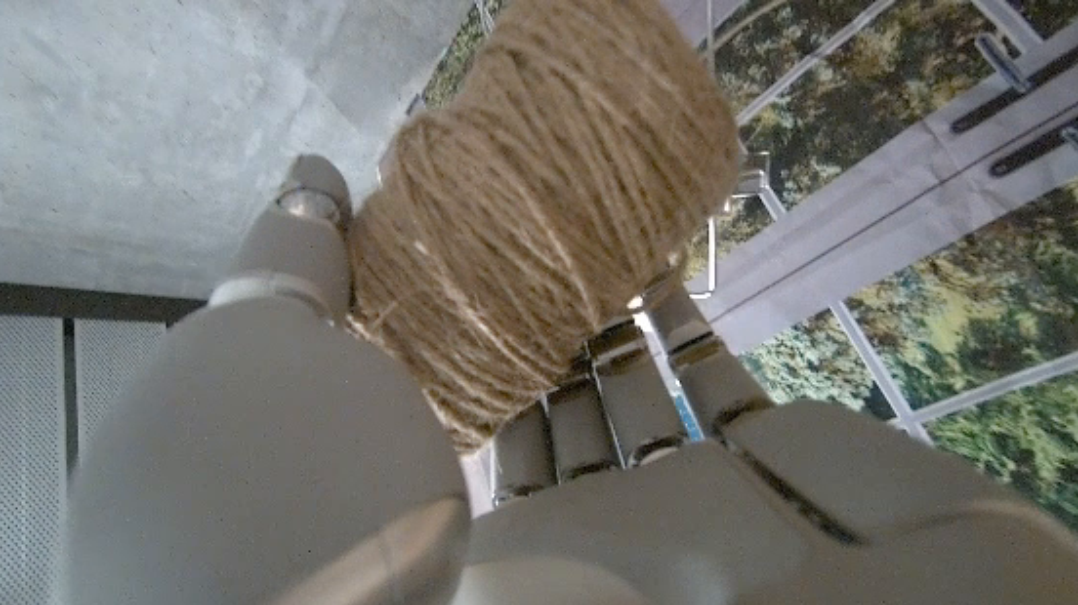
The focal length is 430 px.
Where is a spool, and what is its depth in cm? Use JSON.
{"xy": [549, 186], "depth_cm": 8.5}
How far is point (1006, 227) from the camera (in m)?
0.360
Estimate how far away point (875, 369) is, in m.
0.415
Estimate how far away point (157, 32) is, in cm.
73.3
